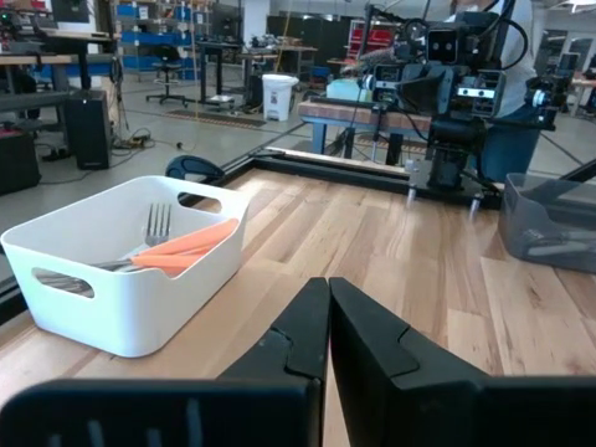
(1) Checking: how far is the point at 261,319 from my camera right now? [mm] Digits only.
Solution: 369
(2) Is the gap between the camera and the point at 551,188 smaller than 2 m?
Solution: Yes.
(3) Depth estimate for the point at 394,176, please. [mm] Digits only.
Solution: 794
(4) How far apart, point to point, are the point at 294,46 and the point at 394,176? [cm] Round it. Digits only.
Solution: 408
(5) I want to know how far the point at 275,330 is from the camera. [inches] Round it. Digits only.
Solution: 3
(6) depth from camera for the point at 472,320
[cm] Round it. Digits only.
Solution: 39
